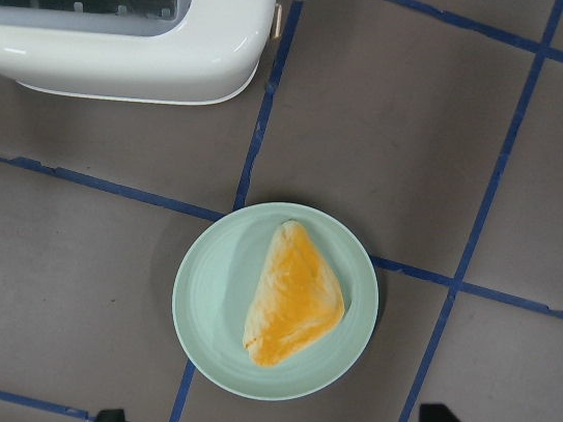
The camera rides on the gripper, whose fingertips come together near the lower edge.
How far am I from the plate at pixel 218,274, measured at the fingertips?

31.6 centimetres

